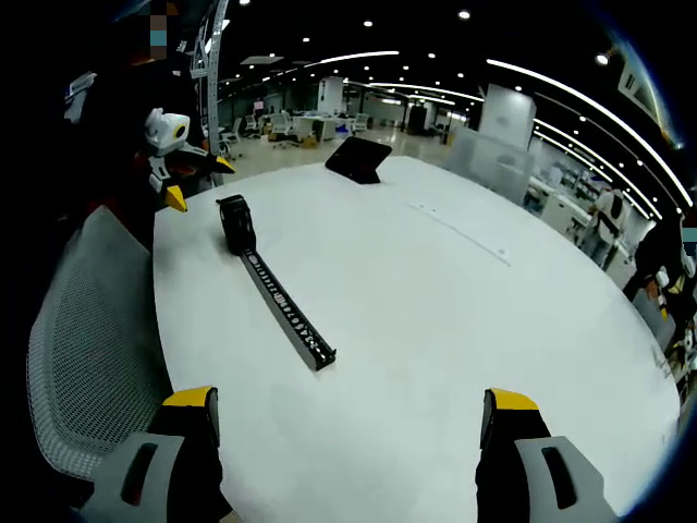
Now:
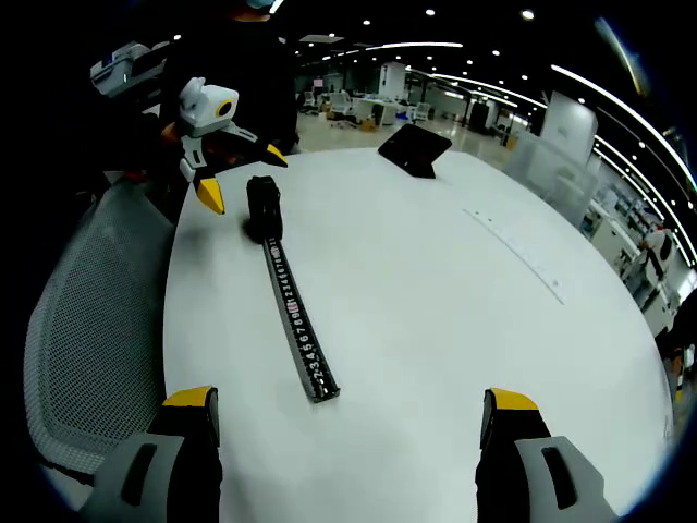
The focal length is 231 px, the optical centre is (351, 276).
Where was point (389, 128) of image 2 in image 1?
[330, 142]
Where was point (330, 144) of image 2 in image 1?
[275, 165]
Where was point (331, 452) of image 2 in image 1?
[341, 411]
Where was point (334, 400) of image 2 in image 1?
[332, 365]
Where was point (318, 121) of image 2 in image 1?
[260, 144]
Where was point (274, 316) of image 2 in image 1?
[266, 313]
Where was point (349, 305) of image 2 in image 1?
[326, 291]
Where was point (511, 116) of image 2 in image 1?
[449, 114]
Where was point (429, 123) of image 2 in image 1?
[369, 133]
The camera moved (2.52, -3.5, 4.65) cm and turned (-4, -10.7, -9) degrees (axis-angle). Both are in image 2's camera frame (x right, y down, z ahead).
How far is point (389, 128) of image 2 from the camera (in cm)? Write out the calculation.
Match in image 1: (330, 142)
Lens distortion: too large to triangulate
Depth by eye ≈ 372.5 cm
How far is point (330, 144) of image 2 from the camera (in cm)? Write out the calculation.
Match in image 1: (275, 165)
Lens distortion: too large to triangulate
Depth by eye ≈ 276.9 cm
